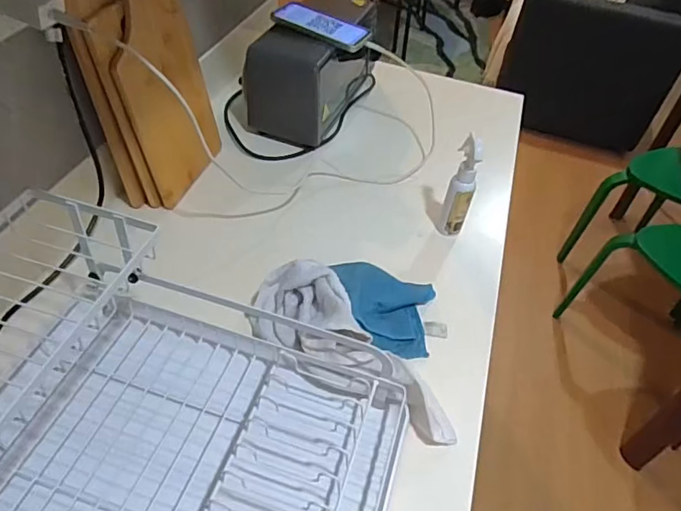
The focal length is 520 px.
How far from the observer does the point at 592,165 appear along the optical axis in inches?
94.20

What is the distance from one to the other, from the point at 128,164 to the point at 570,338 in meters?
1.470

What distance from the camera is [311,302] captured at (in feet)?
2.030

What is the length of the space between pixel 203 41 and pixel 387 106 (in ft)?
1.237

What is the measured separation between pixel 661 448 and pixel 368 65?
1.266m

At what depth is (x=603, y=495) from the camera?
4.437ft

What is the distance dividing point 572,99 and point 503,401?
160.7 centimetres

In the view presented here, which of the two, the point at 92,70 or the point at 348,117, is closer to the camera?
the point at 92,70

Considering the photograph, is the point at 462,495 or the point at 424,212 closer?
the point at 462,495

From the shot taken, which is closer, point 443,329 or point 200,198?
point 443,329

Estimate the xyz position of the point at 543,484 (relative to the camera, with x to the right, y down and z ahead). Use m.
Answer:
(0.528, 0.594, 1.357)

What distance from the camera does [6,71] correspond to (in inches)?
21.83

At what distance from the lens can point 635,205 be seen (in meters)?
2.051

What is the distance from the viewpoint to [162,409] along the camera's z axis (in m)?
0.571

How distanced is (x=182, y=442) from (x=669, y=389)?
4.825 ft

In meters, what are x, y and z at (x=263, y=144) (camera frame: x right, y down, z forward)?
(-0.134, -0.193, 0.905)

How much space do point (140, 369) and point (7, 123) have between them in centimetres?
30.6

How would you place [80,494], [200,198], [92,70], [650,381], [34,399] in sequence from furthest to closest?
[650,381] → [200,198] → [92,70] → [34,399] → [80,494]

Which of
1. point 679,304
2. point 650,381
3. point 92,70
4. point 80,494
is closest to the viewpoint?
point 80,494

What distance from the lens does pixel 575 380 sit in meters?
1.615

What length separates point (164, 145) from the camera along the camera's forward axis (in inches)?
29.61

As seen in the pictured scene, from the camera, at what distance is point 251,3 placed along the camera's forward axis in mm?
1013

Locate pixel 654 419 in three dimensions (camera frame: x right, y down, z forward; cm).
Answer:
(87.4, 45.6, 144.9)
